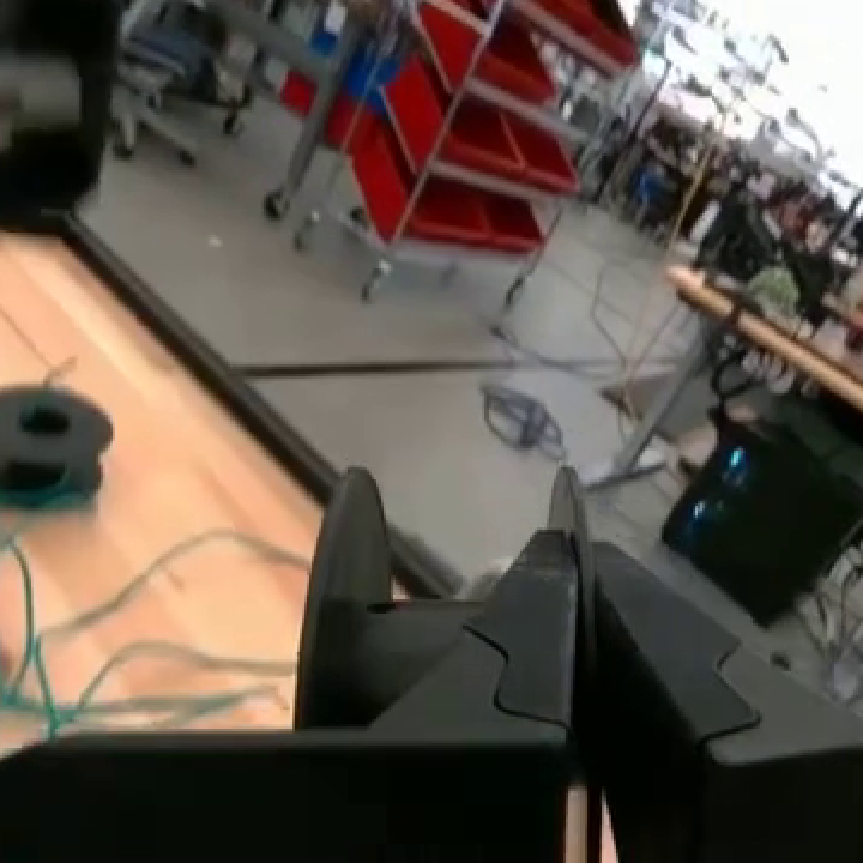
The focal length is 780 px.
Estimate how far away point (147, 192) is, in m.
2.95
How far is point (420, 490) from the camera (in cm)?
210.4
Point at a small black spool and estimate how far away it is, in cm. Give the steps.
Pixel: (39, 430)
Endpoints: (26, 502), (49, 387)
Span in the image = √((49 − 26)² + (502 − 387)²) = 117 px
Physical span ≈ 6.4 cm
Depth = focal length × physical span / span in the image = 780 × 6.4 / 117 = 42.7 cm
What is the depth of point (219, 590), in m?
0.42
